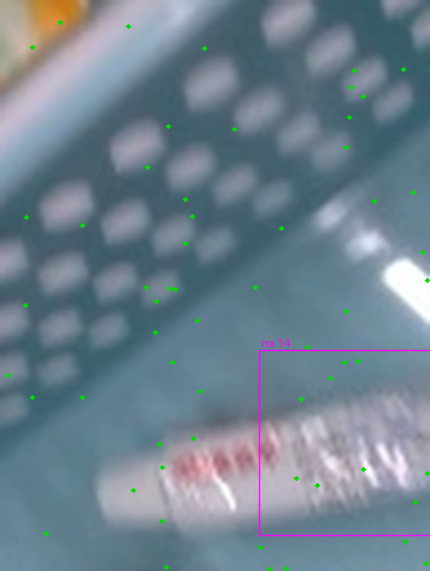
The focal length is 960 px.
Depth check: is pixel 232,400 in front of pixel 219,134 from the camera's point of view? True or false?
False.
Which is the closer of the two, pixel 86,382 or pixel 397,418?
Pixel 397,418.
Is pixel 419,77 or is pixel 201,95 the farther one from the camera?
Pixel 419,77.
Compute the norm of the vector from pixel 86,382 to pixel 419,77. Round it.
4 in.
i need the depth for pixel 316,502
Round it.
7 in.
